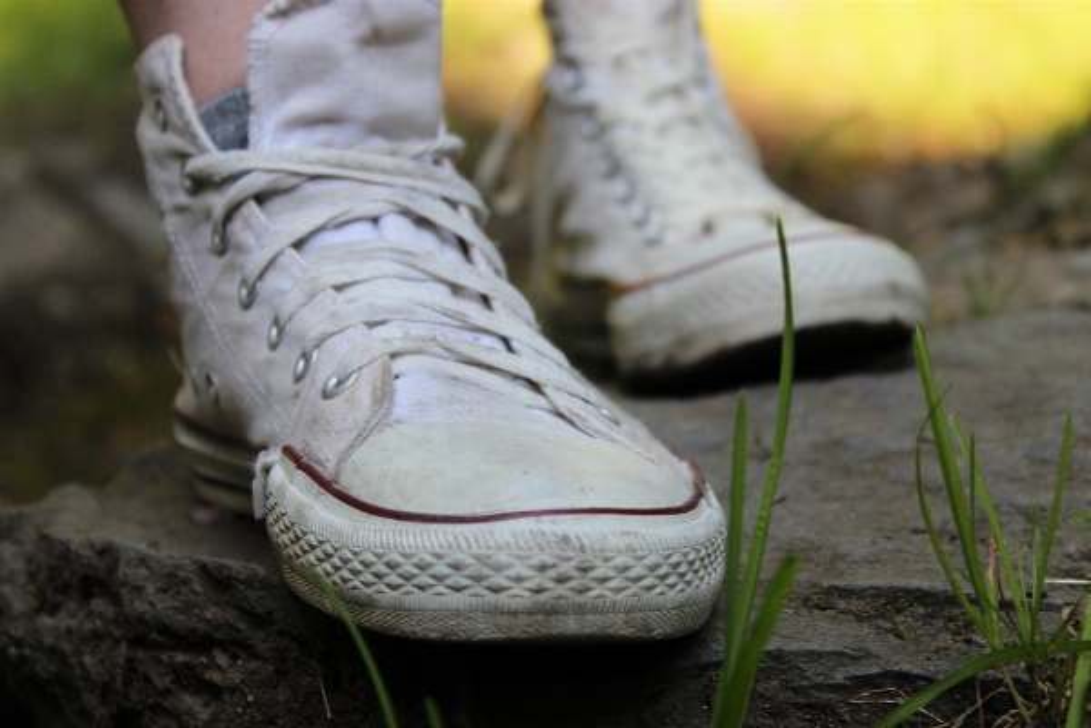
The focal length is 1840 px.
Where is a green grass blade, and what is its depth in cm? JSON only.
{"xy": [779, 439], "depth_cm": 40.4}
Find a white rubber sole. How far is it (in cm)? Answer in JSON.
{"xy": [499, 570], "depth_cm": 39.5}
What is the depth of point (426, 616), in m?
0.400
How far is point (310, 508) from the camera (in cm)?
42.4
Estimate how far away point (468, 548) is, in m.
0.397
